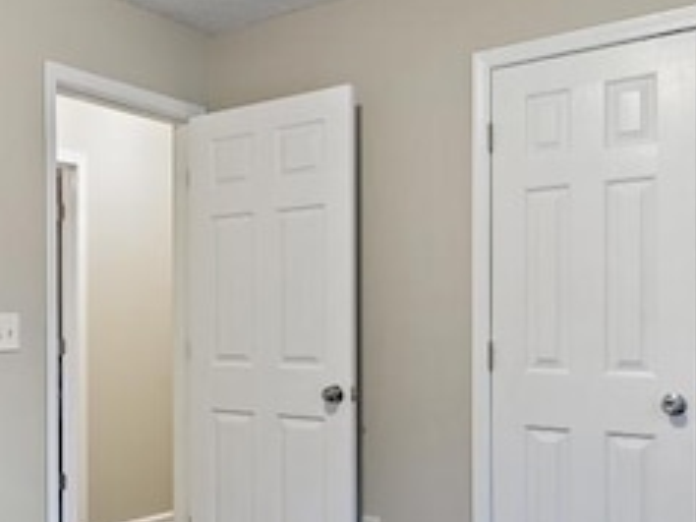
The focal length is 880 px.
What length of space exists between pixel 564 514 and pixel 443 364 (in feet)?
2.04

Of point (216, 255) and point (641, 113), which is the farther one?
point (216, 255)

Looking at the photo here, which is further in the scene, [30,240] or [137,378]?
[137,378]

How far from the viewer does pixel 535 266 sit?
10.1 feet

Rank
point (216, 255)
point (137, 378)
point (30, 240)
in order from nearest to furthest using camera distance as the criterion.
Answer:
point (30, 240)
point (216, 255)
point (137, 378)

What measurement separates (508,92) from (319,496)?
157 centimetres

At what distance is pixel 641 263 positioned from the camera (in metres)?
2.93

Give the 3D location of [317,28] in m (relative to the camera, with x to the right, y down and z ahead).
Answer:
(-0.15, -0.92, 3.58)

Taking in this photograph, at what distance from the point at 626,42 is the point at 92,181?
2693 millimetres

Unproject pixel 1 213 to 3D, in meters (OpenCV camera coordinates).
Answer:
(-1.15, -0.16, 2.79)

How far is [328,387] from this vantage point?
130 inches

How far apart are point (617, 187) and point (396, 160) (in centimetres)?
78

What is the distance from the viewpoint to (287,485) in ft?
11.1

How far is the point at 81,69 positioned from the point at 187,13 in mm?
609

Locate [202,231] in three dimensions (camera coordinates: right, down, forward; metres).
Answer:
(-0.62, -0.12, 3.62)

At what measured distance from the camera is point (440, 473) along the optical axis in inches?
127

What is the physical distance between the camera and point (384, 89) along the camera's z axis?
342 cm

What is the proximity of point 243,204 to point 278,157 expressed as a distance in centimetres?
24

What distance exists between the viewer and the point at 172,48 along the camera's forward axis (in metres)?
3.64

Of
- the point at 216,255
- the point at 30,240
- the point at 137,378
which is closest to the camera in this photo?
the point at 30,240

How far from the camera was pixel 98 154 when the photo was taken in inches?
180

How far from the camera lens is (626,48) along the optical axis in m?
2.98
